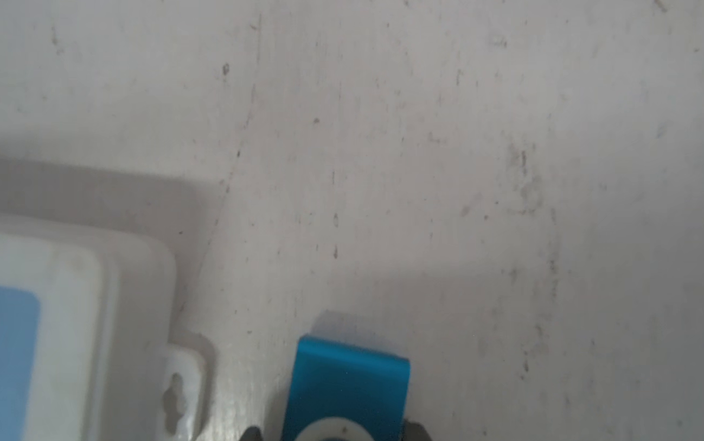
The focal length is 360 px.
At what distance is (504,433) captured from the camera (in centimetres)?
10.0

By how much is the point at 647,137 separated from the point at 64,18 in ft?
0.545

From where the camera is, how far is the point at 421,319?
3.96 inches

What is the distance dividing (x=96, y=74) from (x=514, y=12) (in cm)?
11.9

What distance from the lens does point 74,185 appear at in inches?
3.76

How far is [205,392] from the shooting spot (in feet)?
0.312

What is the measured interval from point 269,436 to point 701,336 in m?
0.115

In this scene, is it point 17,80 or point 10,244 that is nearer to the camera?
point 10,244

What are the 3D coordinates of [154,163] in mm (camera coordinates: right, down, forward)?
(-56, -15, 98)

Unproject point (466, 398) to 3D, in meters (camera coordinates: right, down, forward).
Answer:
(0.029, 0.044, 0.100)

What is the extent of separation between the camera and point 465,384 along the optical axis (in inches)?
3.95

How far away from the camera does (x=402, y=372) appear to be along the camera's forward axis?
0.281 ft

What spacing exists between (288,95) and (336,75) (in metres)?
0.014

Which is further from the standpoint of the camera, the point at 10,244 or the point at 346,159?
the point at 346,159

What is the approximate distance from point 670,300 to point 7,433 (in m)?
0.159

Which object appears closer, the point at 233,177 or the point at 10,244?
the point at 10,244

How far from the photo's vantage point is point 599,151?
0.352ft

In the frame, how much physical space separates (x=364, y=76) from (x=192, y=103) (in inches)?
1.95

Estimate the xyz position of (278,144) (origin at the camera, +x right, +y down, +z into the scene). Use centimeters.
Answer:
(-2.1, -2.0, 10.1)

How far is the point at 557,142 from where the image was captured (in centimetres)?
10.7

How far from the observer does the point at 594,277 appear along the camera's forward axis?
0.105 m
